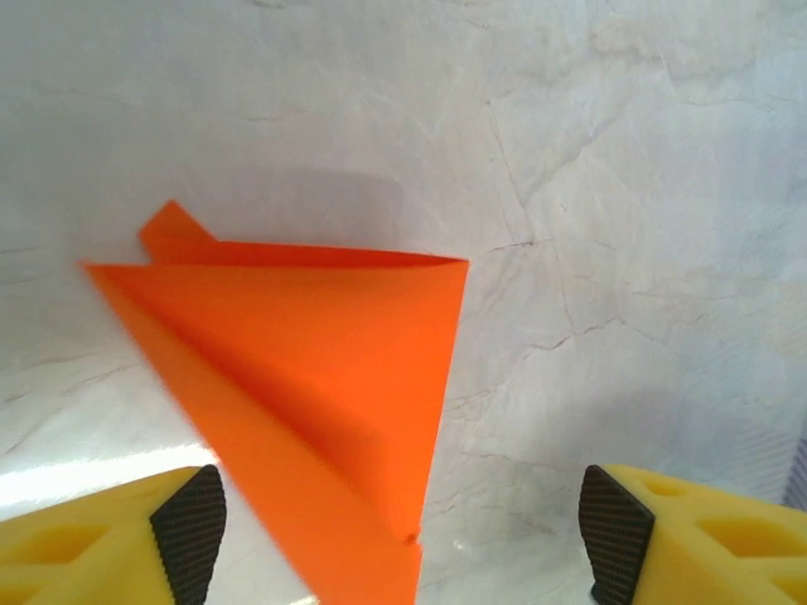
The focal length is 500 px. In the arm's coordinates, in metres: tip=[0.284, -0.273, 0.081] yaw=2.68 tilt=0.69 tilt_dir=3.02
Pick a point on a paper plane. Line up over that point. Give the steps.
Paper plane: at (315, 366)
Going straight down, the gripper lands at: (263, 387)
Offset right in the image: about 0.016 m
Offset up in the image: about 0.004 m
Image right, in the arm's axes = (cos(yaw), sin(yaw)) = (cos(2.68), sin(2.68)) = (-0.895, 0.445)
Image up, in the arm's axes = (-sin(yaw), cos(yaw)) = (-0.445, -0.895)
Move = offset right * image right + offset up * image up = 0.016 * (-0.895, 0.445) + 0.004 * (-0.445, -0.895) = (-0.016, 0.004) m
Goal = tip + move = (0.284, -0.273) + (-0.016, 0.004) = (0.268, -0.269) m
Distance to move = sqrt((-0.016)^2 + 0.004^2) = 0.016 m
Lined up already (within 0.02 m)? 0.016 < 0.02, so yes
